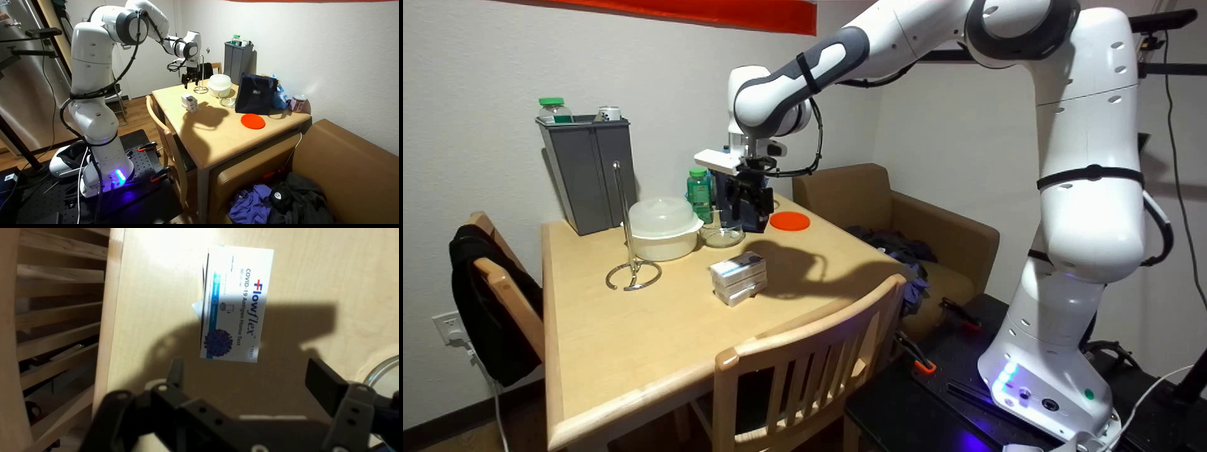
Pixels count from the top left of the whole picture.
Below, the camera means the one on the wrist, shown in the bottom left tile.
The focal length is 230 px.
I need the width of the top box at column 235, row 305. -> Around 8.8 cm across.
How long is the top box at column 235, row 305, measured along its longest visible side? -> I'd put the top box at column 235, row 305 at 16.3 cm.
